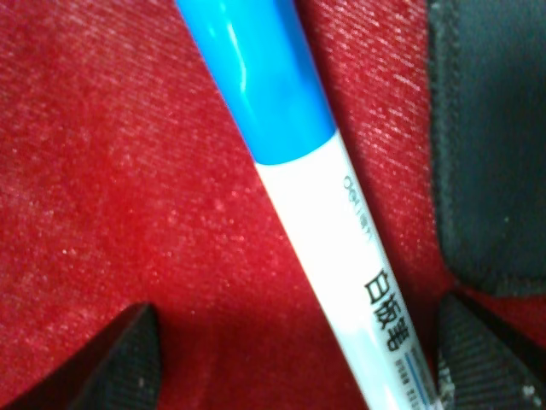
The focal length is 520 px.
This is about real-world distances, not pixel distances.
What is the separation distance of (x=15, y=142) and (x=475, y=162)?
0.087m

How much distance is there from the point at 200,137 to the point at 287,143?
20mm

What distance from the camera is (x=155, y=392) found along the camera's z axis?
11.0cm

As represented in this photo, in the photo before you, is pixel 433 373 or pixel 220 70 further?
pixel 433 373

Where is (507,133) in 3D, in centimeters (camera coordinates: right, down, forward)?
(4.4, -1.3, 9.8)

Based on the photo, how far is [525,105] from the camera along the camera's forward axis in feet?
0.312

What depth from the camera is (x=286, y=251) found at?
11.0cm

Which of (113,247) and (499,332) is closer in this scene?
(499,332)

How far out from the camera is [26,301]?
116mm

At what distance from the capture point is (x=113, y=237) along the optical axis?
0.354ft

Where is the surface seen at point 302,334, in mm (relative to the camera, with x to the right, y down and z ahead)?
(7, 31, 122)

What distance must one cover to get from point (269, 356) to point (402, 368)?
3.2 centimetres

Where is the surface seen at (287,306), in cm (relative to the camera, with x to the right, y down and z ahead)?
(0.3, 2.3, 11.8)

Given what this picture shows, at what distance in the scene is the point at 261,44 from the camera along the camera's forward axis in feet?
0.254

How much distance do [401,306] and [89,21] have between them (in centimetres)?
7.8

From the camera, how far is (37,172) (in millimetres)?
101

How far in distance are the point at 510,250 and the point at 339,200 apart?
0.044 metres

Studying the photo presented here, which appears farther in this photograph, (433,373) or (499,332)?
(433,373)

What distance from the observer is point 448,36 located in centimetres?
9.0

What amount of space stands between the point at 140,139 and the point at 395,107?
48 mm

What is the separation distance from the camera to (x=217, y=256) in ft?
0.363
